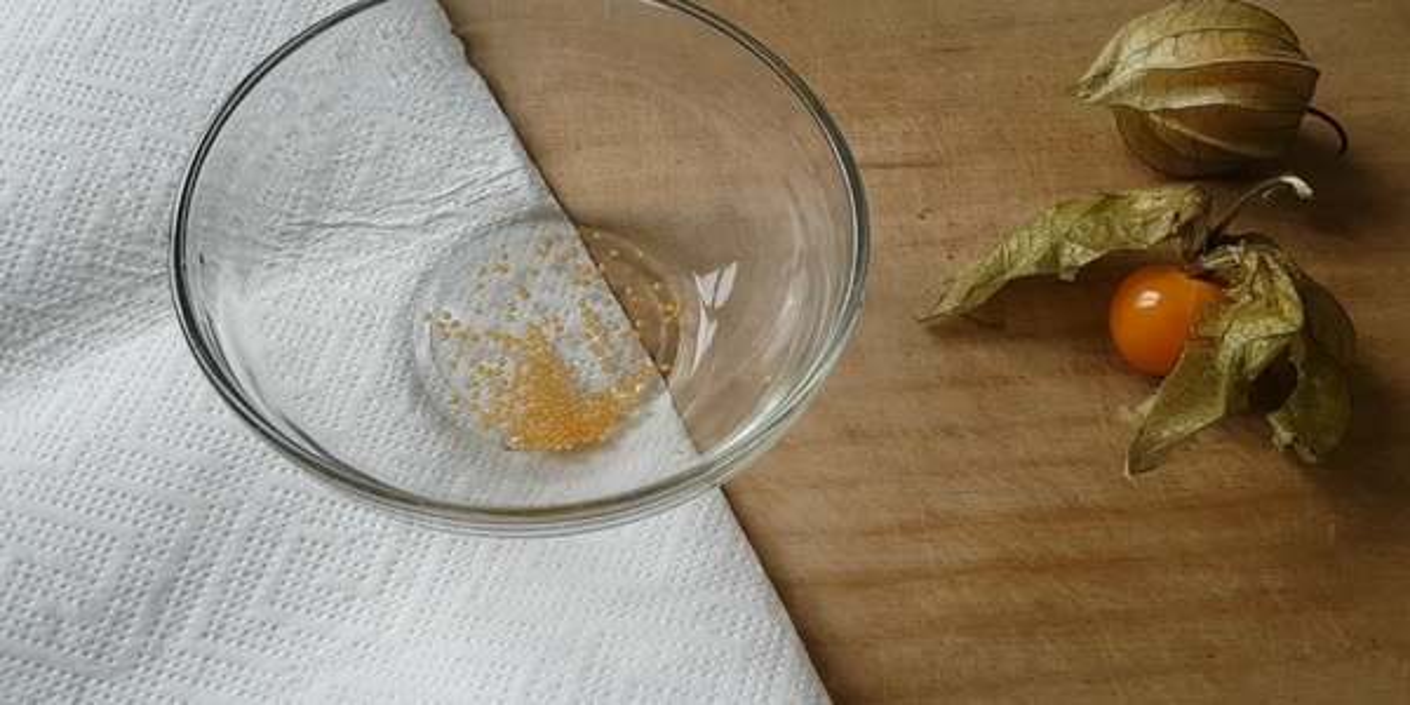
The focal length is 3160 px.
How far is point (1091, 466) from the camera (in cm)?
41.1
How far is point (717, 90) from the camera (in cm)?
42.2
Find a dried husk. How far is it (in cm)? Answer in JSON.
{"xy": [1077, 240], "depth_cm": 41.5}
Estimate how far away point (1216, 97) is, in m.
0.421
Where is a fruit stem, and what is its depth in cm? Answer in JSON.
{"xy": [1263, 193], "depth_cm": 41.7}
